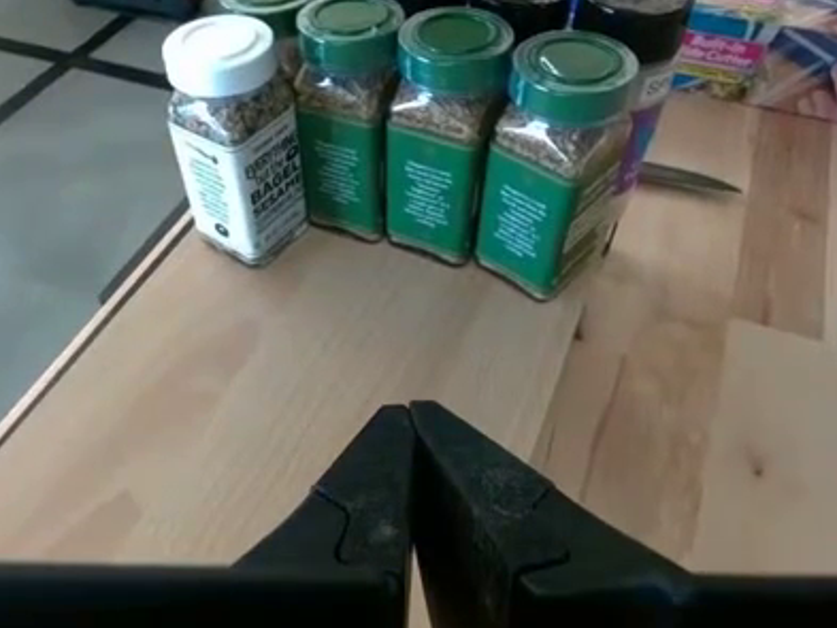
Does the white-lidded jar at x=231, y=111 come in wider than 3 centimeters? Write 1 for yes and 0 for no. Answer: 1
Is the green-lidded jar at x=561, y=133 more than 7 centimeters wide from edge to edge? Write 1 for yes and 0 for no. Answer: 0
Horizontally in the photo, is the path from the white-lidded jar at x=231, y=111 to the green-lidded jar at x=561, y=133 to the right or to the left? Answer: right
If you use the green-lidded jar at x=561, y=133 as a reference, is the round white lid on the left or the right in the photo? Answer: left
